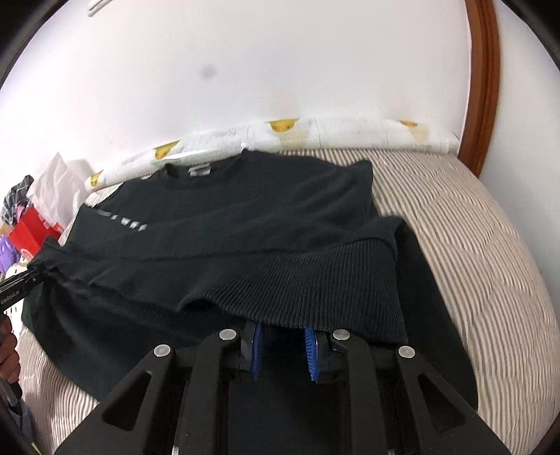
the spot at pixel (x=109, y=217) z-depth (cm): 26.8
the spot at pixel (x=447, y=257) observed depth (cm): 17.7
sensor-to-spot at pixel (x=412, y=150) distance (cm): 32.5
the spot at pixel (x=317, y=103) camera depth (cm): 34.1
